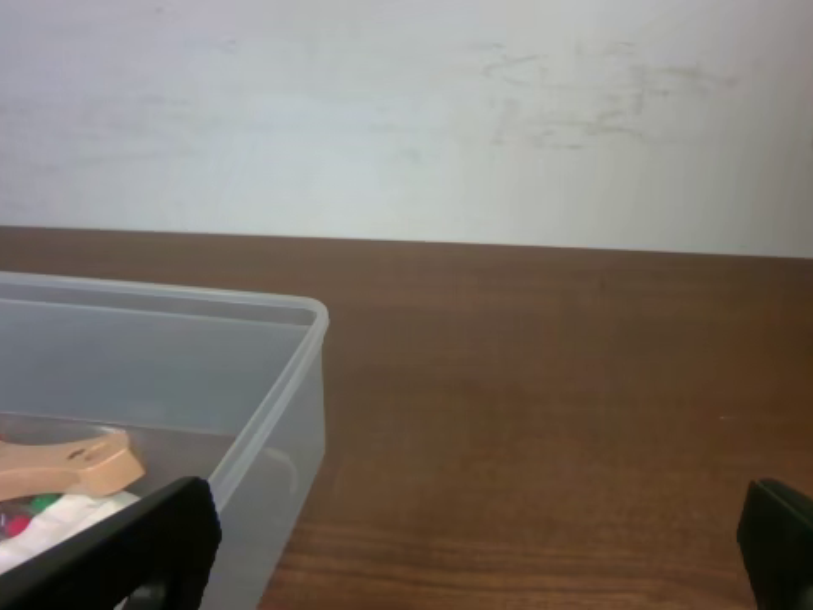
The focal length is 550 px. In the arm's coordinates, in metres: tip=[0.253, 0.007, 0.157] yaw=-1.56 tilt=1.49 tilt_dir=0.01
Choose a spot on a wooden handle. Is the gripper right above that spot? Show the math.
Wooden handle: at (90, 466)
Going straight down, the gripper lands: below the image
Error right in the image: about -0.166 m
Error up in the image: about 0.108 m
Image right, in the arm's axes = (cos(yaw), sin(yaw)) = (cos(-1.56), sin(-1.56)) = (0.011, -1.000)
Image up, in the arm's axes = (-sin(yaw), cos(yaw)) = (1.000, 0.011)
Move = error right * image right + error up * image up = -0.166 * (0.011, -1.000) + 0.108 * (1.000, 0.011) = (0.106, 0.167) m
Target = tip + move = (0.253, 0.007) + (0.106, 0.167) = (0.359, 0.174) m
Length of the move = sqrt(0.106^2 + 0.167^2) = 0.198 m
Lined up (within 0.02 m)? 0.198 >= 0.02, so no
